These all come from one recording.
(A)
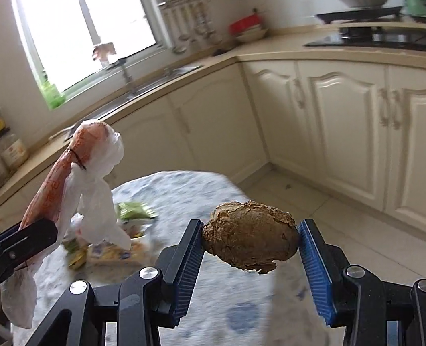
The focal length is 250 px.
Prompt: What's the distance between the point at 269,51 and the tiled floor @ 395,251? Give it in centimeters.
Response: 106

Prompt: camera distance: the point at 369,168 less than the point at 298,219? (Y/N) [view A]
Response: Y.

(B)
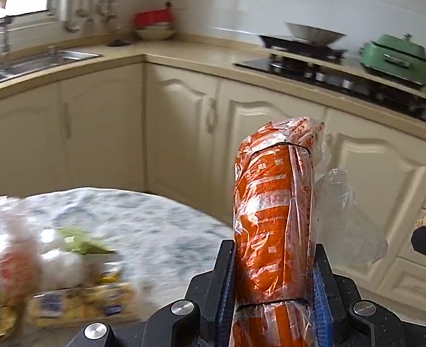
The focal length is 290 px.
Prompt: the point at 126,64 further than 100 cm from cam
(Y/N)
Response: Y.

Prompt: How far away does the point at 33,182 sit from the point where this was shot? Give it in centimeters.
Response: 104

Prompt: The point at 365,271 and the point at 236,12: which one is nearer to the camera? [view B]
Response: point at 365,271

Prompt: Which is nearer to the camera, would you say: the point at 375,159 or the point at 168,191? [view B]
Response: point at 375,159

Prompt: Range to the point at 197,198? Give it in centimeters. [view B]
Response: 149

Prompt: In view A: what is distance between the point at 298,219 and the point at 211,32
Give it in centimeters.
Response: 143

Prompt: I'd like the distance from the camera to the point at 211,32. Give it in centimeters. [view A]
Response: 162

